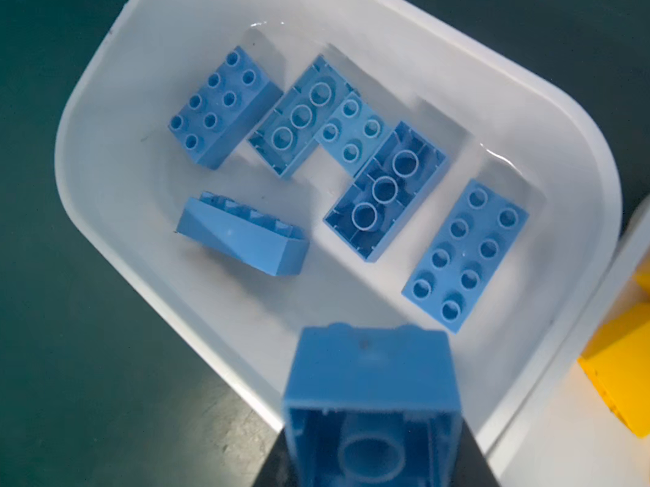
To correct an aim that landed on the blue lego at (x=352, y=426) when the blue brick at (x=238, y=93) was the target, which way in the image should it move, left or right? left
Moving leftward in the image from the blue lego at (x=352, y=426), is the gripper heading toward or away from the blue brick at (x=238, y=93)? toward
